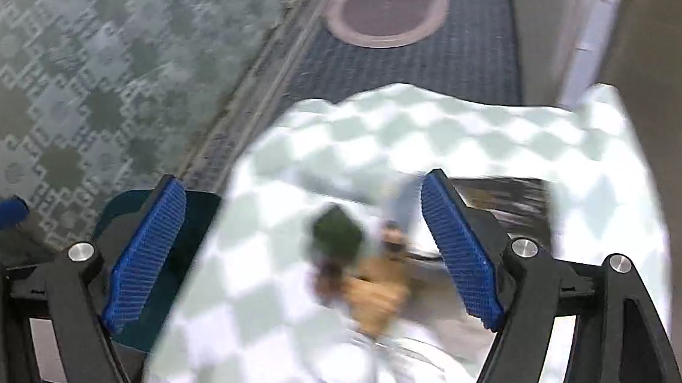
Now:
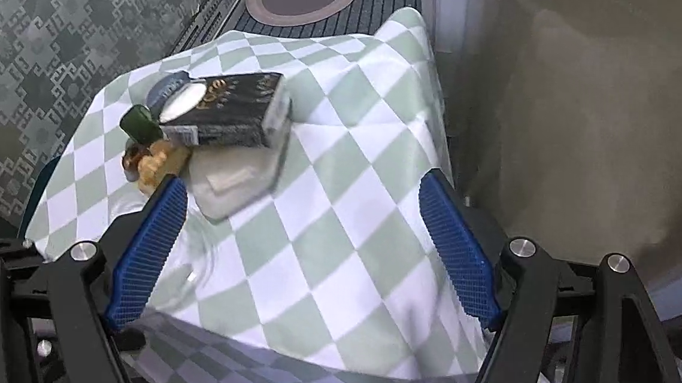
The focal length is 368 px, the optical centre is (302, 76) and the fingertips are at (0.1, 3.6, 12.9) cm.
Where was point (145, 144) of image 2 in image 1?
[348, 260]
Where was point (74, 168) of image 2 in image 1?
[224, 279]
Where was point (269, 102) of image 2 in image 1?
[546, 222]
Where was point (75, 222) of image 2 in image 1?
[237, 357]
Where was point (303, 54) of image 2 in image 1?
[521, 137]
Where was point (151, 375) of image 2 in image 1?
out of view
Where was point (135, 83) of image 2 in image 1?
[303, 157]
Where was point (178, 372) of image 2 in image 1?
out of view
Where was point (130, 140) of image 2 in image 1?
[319, 249]
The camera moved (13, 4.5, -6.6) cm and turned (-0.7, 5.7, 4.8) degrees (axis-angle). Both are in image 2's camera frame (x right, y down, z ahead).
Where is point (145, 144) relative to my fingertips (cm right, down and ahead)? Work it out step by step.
Same point in image 1: (348, 260)
Lens distortion: too large to triangulate
Depth ≈ 24.9 cm
Right of the camera ≈ -11.5 cm
Down from the camera ≈ 5.0 cm
From the fingertips = (right, down, depth) - fingertips = (-11.5, 5.0, 24.9) - (0.1, 3.6, 12.9) = (-11.6, 1.4, 12.0) cm
If I closed now, would that point be between the fingertips? no
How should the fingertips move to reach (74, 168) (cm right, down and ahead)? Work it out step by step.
Same point in image 1: (224, 279)
Lens distortion: too large to triangulate
Depth ≈ 24.8 cm
Right of the camera ≈ -18.3 cm
Down from the camera ≈ 7.4 cm
From the fingertips = (right, down, depth) - fingertips = (-18.3, 7.4, 24.8) - (0.1, 3.6, 12.9) = (-18.4, 3.8, 11.9) cm
If I closed now, would that point be between the fingertips? no
